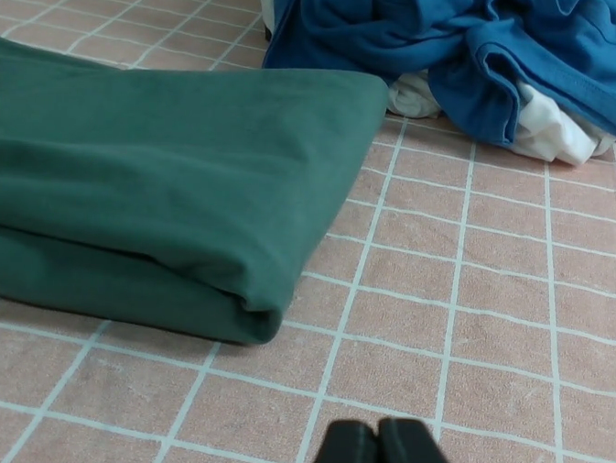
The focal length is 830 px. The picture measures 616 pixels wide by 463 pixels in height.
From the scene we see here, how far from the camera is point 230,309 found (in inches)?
13.36

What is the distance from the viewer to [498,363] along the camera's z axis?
14.08 inches

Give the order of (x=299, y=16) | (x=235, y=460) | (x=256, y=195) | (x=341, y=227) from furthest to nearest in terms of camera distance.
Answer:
(x=299, y=16) → (x=341, y=227) → (x=256, y=195) → (x=235, y=460)

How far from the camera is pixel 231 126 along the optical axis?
0.425 m

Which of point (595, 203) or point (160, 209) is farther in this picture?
point (595, 203)

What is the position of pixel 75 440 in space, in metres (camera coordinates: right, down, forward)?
(-0.081, 0.073, 0.293)

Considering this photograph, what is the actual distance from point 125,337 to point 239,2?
1.445 ft

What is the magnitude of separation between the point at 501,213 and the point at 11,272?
263 mm

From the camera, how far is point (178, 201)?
34.9 cm

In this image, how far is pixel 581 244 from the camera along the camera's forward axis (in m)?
0.452

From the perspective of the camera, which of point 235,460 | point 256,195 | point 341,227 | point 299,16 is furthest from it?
point 299,16

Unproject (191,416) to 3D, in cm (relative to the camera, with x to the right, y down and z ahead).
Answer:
(-4.3, 6.9, 30.8)

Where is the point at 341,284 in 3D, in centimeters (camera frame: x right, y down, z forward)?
(1.6, 2.5, 39.5)

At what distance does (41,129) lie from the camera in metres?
0.411

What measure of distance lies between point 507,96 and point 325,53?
0.399 ft

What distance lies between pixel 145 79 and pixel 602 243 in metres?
0.267

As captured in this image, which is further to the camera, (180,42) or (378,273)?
(180,42)

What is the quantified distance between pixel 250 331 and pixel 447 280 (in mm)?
115

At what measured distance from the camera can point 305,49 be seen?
1.805 ft

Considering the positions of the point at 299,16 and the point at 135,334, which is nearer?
the point at 135,334

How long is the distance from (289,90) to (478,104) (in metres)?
0.134

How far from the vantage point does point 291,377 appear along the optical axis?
1.094 ft

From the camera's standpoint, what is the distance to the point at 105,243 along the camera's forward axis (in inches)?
13.49
